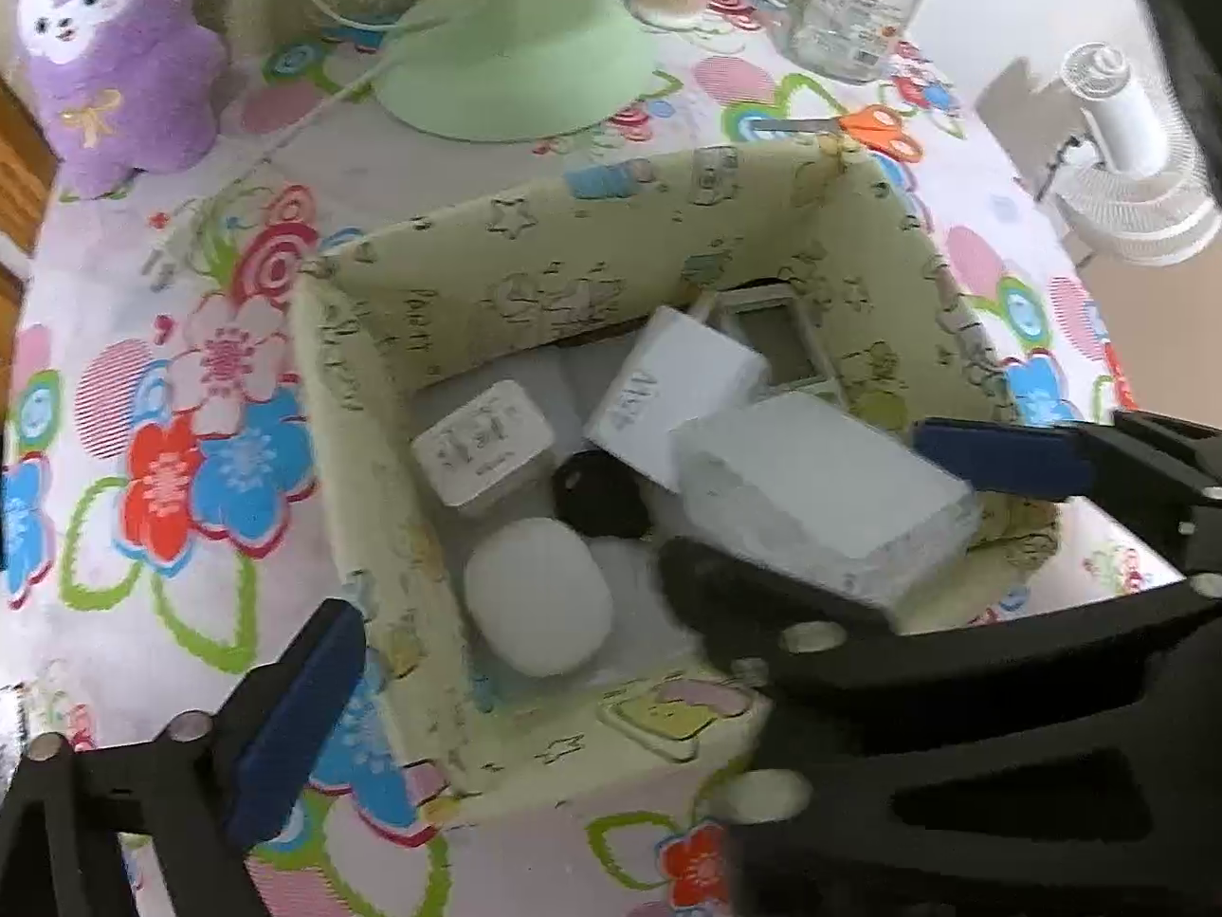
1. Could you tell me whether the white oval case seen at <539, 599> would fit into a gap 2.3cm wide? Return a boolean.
false
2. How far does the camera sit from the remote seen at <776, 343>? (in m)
about 0.223m
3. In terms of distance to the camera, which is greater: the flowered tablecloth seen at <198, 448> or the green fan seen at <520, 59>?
the green fan
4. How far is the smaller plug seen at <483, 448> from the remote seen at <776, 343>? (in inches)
about 4.9in
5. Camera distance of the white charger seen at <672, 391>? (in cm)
about 19.7cm
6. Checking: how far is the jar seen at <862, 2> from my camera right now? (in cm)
about 25.2cm
